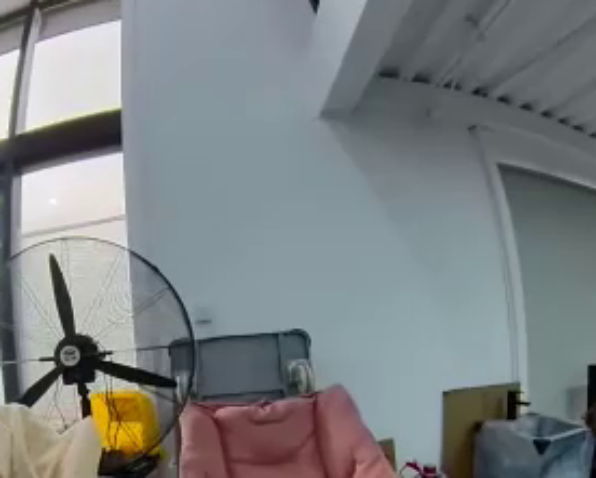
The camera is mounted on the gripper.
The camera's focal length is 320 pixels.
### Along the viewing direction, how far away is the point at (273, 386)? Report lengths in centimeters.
about 138.7 centimeters

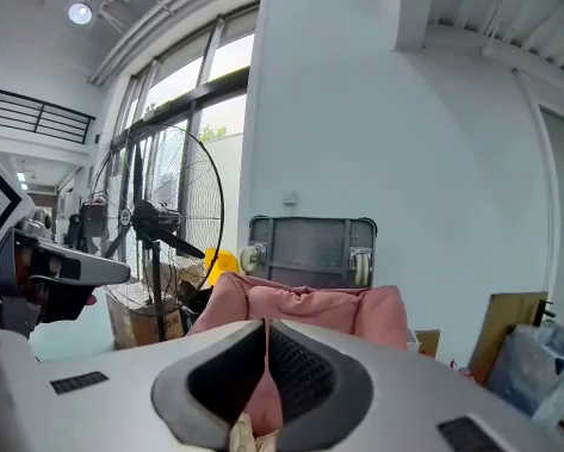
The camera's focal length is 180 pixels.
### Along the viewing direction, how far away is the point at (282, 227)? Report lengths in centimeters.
about 97.8 centimeters

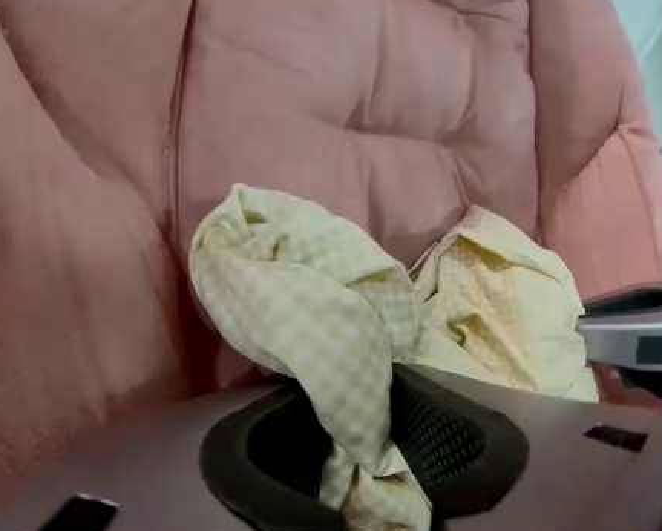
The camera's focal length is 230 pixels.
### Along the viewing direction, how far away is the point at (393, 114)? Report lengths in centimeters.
about 14.3 centimeters

